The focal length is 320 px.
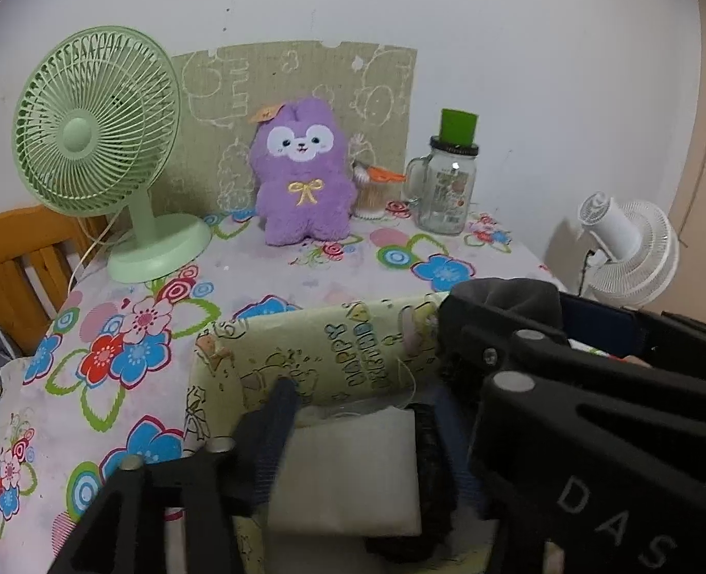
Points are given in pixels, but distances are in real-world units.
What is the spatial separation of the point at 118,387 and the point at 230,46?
473 mm

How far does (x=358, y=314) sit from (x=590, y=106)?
2.509 feet

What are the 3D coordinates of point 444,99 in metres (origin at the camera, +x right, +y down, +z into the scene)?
(0.156, -0.330, 0.467)

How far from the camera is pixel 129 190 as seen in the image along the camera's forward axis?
0.276m

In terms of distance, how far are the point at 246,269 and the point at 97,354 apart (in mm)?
209

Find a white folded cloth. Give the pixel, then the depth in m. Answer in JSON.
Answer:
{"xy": [355, 469], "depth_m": 0.132}

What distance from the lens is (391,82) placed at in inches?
17.26

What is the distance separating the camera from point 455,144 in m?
0.388

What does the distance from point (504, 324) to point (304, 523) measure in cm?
12.5

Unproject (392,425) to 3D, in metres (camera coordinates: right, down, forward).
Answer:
(0.019, 0.069, 0.146)

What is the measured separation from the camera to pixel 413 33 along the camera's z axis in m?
0.386

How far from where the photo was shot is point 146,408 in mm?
213

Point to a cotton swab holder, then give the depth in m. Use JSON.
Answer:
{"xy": [371, 196], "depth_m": 0.470}

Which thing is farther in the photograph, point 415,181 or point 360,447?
point 415,181

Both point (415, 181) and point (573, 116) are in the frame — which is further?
point (573, 116)

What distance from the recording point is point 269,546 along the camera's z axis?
13.5 cm

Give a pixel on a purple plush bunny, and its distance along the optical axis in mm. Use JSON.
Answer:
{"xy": [304, 174], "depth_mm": 390}

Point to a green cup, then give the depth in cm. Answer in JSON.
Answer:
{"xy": [459, 128], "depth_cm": 37.5}

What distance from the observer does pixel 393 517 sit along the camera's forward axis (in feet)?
0.384

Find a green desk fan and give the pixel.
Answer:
(98, 149)

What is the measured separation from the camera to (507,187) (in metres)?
0.596

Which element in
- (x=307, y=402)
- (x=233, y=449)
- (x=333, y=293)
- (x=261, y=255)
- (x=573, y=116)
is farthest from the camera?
(x=573, y=116)

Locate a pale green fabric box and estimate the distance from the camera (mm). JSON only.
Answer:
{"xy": [319, 350], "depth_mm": 179}
